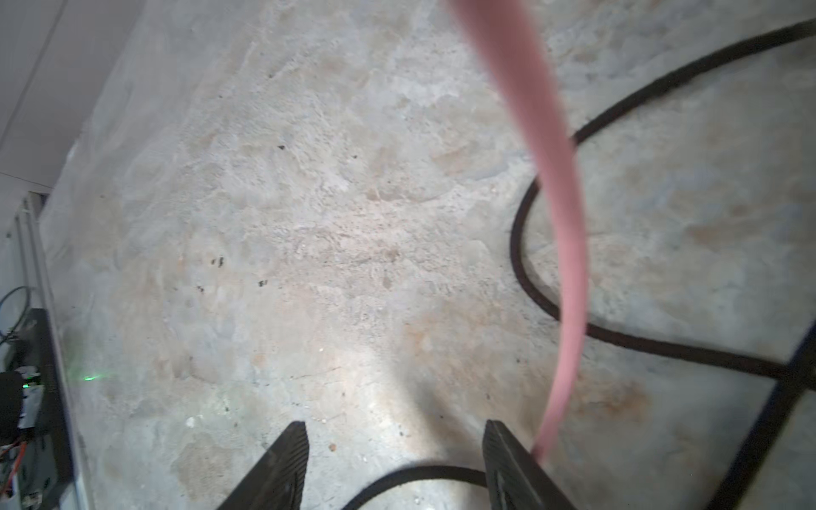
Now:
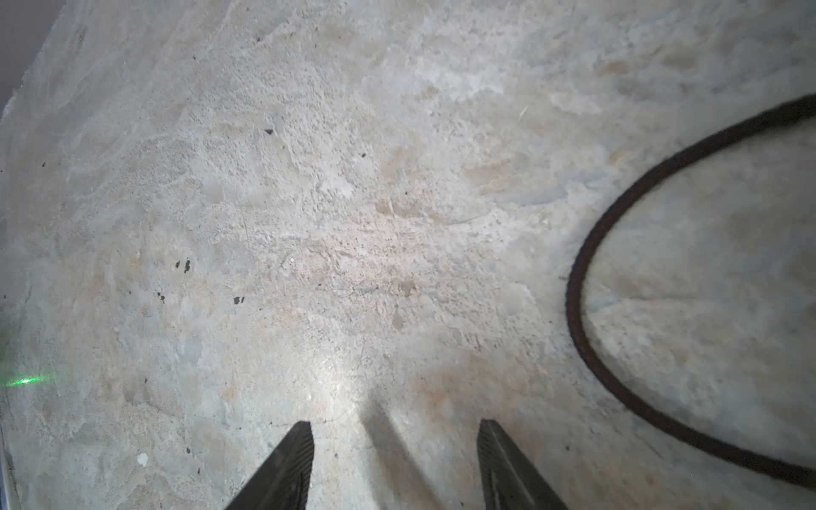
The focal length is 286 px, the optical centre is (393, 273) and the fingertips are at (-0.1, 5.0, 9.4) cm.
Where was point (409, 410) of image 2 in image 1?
[398, 350]
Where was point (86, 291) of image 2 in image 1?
[140, 293]
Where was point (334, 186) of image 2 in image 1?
[333, 184]
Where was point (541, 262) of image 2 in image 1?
[492, 221]
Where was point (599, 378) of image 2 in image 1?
[538, 303]
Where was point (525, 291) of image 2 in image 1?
[481, 245]
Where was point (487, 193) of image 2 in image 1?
[450, 174]
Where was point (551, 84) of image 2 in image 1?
[493, 85]
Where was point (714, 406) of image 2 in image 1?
[622, 312]
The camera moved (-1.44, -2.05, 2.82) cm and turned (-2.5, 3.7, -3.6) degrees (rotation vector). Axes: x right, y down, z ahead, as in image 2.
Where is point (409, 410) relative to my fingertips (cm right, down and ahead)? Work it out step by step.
Match in image 1: (398, 350)
Lens distortion: small
Corrected for the turn = (398, 350) rotated by (2.5, -3.7, 3.6) degrees = (375, 336)
Shift in y = 336 - 410 = -74 px
Pixels from centre = 336 - 273 = 63 px
Depth = (focal length * move down - pixels from centre * move ahead) / shift = (286 * (-2.05) - 63 * 2.82) / (-74) = (-586.3 - 177.66) / (-74) = -763.96 / (-74) = 10.3 cm
Right of the camera ~ 0.6 cm
Down from the camera ~ 4.6 cm
Offset = (right, down, depth) - fingertips = (0.6, 4.6, 10.3) - (-0.1, 5.0, 9.4) = (0.7, -0.4, 0.9) cm
Would the fingertips close on that exact spot? maybe
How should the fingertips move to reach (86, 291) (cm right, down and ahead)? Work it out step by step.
Match in image 1: (140, 293)
Lens distortion: small
Corrected for the turn = (140, 293) rotated by (2.5, -3.7, 3.6) degrees = (105, 264)
Shift in y = 264 - 291 = -27 px
Pixels from centre = 264 - 273 = -9 px
Depth = (focal length * move down - pixels from centre * move ahead) / shift = (286 * (-2.05) - (-9) * 2.82) / (-27) = (-586.3 - (-25.38)) / (-27) = -560.92 / (-27) = 20.8 cm
Right of the camera ~ -22.2 cm
Down from the camera ~ 1.0 cm
Offset = (right, down, depth) - fingertips = (-22.2, 1.0, 20.8) - (-0.1, 5.0, 9.4) = (-22.1, -4.0, 11.4) cm
Would the fingertips close on that exact spot? no
